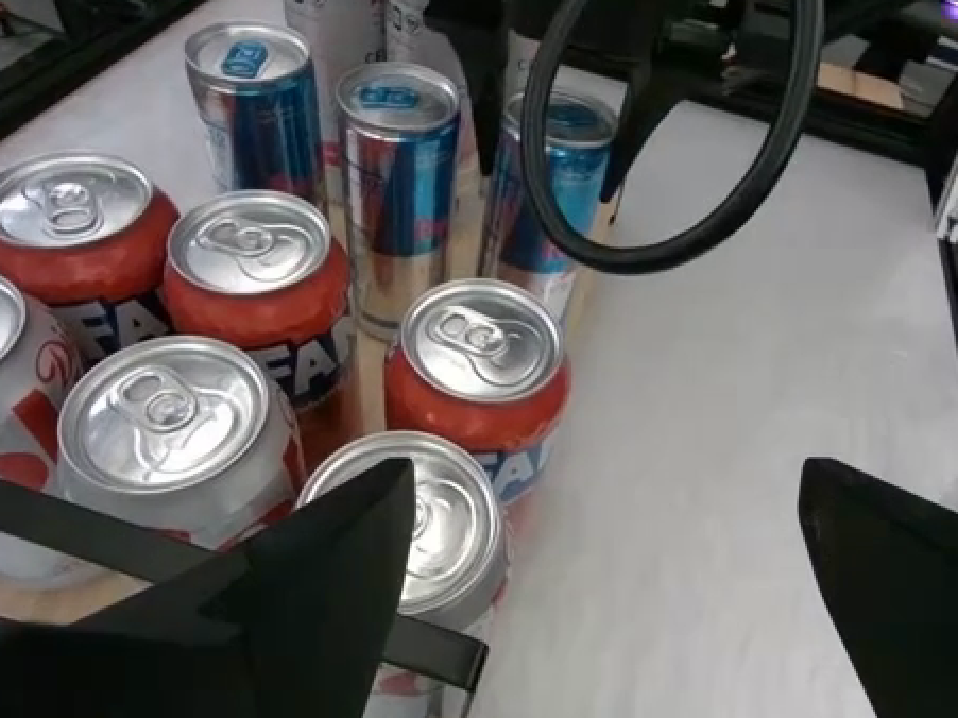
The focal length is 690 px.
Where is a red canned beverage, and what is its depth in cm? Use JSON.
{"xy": [77, 213], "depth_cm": 24.1}
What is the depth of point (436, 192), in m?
0.312
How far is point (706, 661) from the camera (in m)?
0.352
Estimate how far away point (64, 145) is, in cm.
51.3
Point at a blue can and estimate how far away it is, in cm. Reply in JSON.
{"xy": [247, 60], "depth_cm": 29.5}
